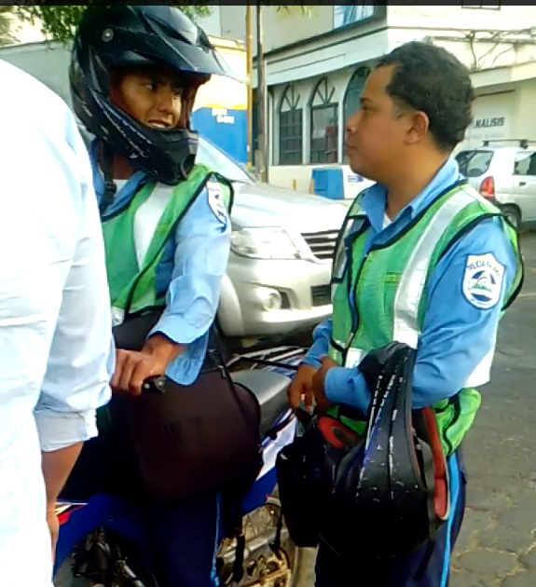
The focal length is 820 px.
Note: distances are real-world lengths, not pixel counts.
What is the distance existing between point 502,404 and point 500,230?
152 inches

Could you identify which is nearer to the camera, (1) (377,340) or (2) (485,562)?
(1) (377,340)

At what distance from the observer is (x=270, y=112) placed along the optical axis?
80.3 ft

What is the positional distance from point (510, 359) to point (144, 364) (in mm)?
5212

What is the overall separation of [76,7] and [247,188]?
214 cm

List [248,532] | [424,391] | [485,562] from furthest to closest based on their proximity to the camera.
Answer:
[485,562] → [248,532] → [424,391]

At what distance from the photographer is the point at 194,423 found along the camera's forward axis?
1.94 metres

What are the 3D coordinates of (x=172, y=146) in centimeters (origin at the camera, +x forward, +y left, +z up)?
(193, 22, 34)

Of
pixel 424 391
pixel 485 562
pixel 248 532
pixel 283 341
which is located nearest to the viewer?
pixel 424 391

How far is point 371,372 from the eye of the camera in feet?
5.57

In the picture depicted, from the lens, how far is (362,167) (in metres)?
1.91

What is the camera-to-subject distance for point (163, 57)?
1918 millimetres

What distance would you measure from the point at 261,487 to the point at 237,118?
896cm

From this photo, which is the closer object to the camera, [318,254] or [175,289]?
[175,289]

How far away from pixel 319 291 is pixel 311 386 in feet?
12.9

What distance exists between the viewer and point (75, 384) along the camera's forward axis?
118 cm

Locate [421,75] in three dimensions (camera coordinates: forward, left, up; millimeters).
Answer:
(1825, -340, 482)

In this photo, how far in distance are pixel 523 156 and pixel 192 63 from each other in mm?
13650

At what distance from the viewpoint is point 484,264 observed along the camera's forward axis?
171 centimetres

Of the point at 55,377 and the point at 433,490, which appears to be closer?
the point at 55,377

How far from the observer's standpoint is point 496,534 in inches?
143

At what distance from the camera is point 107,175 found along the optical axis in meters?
2.02

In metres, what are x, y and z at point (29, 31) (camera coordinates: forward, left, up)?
(9.10, 2.63, 2.90)
